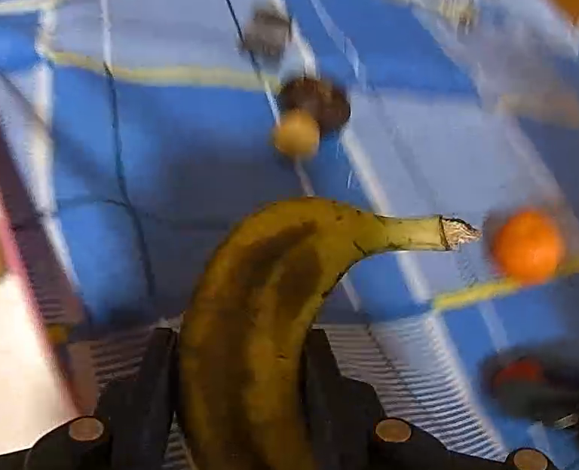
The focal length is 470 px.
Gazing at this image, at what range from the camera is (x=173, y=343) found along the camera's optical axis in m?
0.119

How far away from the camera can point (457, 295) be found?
23.0 centimetres

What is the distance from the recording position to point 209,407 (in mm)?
105

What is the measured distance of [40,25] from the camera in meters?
0.235

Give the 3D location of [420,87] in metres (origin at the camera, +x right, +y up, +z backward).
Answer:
(0.101, 0.110, -0.330)

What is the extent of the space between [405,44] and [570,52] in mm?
377

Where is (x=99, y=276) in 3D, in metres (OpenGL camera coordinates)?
(-0.071, -0.016, -0.164)

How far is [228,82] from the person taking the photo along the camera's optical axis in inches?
10.30

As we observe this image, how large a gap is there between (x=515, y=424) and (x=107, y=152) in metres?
0.237

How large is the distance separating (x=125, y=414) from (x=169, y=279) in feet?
0.312

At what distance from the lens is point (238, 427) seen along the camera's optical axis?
0.103 metres

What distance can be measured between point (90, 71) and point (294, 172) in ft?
0.406

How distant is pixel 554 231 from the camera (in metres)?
0.237

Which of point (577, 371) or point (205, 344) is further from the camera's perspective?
point (577, 371)

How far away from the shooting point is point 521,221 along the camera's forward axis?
0.780 ft

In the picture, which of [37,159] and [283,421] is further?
[37,159]

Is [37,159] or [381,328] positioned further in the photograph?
[381,328]

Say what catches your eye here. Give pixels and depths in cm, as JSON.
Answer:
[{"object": "spotted yellow banana", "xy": [262, 297], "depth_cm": 12.4}]
